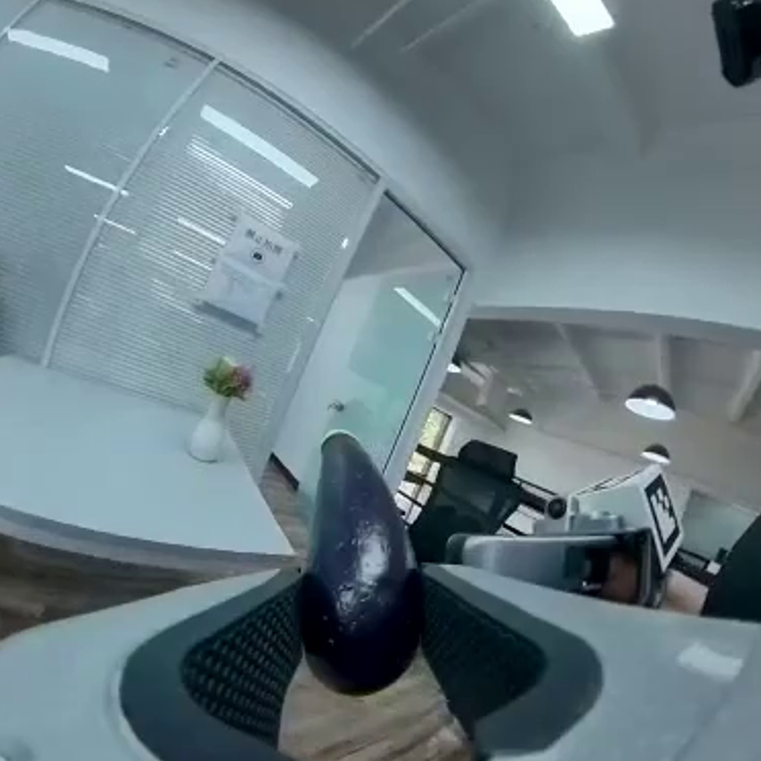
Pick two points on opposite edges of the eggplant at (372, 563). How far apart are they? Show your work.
True size ~ 3.8 cm
Edge pixels: (307, 563), (416, 563)
Apparent size = 416 - 307 = 109 px
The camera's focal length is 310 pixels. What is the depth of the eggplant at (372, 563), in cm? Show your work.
Distance = focal length * true size / apparent size = 310 * 3.8 / 109 = 10.8 cm
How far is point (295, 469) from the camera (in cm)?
296.1
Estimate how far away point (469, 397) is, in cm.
521.4
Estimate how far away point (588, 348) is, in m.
3.911
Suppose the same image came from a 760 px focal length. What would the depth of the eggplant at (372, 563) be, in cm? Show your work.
Distance = focal length * true size / apparent size = 760 * 3.8 / 109 = 26.5 cm
